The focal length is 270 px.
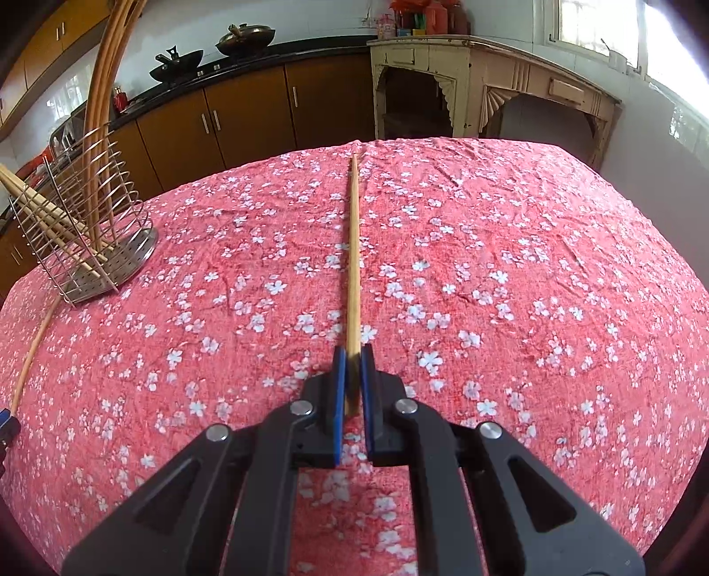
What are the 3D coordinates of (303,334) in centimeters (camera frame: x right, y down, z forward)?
(-2.6, 2.3, 13.7)

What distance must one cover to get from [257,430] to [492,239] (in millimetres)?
187

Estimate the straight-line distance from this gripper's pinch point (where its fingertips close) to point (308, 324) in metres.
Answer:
0.033

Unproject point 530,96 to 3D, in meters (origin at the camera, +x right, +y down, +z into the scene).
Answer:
(0.457, -0.499, 0.457)

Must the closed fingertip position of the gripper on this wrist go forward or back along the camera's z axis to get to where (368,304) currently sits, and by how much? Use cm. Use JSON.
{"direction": "forward", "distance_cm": 1.9}

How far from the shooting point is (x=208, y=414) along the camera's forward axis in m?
0.109

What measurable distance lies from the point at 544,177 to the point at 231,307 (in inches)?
14.31

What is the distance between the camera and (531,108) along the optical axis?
0.930 meters

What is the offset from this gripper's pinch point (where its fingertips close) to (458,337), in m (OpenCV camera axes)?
(0.053, -0.012, 0.001)

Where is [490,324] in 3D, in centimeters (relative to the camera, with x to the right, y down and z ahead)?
(7.4, 1.9, 13.4)

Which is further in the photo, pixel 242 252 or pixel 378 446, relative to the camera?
pixel 242 252

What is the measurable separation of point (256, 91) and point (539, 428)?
1.336m

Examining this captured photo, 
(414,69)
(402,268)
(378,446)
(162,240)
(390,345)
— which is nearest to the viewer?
(378,446)

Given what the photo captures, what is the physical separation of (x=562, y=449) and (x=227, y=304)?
0.660ft

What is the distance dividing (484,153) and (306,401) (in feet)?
1.139

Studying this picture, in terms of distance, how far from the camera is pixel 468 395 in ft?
0.363

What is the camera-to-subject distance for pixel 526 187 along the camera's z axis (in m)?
0.236

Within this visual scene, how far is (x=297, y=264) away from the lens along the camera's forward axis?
0.560 ft

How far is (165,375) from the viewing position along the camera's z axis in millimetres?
121

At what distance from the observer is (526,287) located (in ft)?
0.487

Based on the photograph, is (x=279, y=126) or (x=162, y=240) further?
(x=279, y=126)

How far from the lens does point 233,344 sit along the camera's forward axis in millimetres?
135

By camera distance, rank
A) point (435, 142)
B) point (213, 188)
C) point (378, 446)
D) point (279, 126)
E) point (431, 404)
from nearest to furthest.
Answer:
1. point (378, 446)
2. point (431, 404)
3. point (213, 188)
4. point (435, 142)
5. point (279, 126)

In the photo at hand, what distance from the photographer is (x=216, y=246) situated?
0.190 meters

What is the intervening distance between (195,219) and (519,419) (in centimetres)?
28.2

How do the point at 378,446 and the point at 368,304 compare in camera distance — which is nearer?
the point at 378,446

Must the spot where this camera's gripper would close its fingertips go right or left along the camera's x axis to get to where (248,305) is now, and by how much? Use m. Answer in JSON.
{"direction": "left", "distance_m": 0.062}
